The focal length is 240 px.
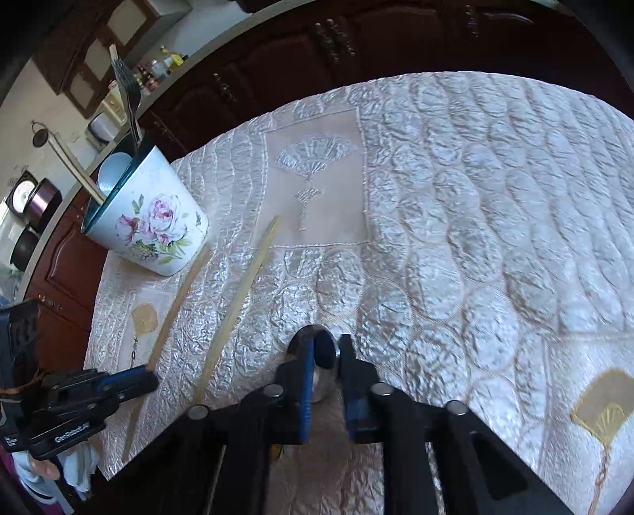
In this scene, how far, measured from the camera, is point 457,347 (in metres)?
0.099

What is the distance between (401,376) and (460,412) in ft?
0.141

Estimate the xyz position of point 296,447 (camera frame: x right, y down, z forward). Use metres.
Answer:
(-0.012, 0.087, 0.107)

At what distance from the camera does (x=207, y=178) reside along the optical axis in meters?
0.260

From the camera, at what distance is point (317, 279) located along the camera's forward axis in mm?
153

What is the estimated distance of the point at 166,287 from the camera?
0.764 feet

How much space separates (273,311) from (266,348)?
25 mm

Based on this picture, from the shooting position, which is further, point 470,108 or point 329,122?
point 329,122

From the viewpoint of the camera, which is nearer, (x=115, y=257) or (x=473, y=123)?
(x=473, y=123)

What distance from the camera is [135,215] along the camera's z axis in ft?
0.541

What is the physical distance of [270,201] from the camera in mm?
208

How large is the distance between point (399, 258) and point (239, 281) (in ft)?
0.385

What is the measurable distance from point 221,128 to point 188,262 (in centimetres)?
87.2

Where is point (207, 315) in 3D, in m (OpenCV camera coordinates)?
(-0.088, 0.027, 0.178)

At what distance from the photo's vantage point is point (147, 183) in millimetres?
164

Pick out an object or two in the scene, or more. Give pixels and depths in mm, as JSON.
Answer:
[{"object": "quilted cream tablecloth", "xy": [455, 221], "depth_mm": 131}]

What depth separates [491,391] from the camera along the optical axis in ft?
0.269

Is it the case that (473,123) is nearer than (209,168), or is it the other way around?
(473,123)
